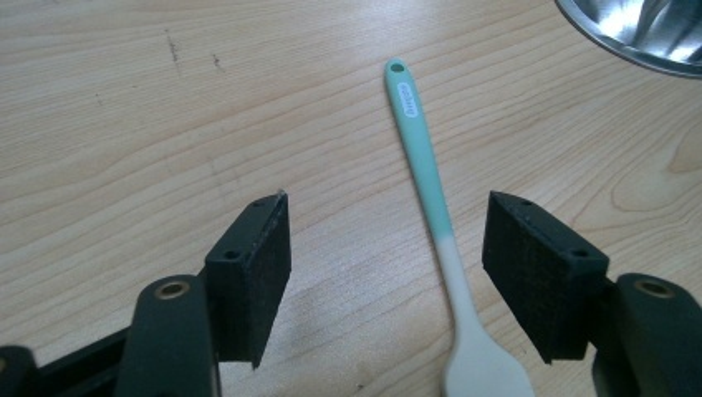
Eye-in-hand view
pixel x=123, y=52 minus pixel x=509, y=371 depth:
3 inches
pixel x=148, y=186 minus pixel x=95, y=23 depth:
-2 inches
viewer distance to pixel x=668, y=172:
7 inches
